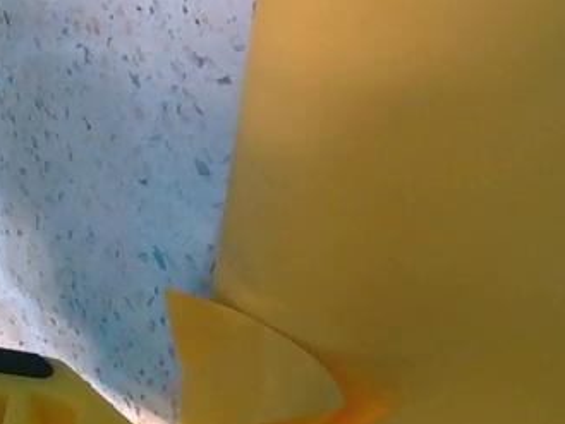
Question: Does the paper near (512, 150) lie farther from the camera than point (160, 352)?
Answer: No.

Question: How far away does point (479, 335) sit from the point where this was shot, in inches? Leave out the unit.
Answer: 3.5

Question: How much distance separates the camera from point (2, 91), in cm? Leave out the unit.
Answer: 17.1

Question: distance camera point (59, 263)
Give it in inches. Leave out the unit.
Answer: 6.8

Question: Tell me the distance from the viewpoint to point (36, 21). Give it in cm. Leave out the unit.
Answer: 15.0

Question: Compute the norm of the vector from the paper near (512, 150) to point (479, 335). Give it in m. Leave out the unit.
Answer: 0.025

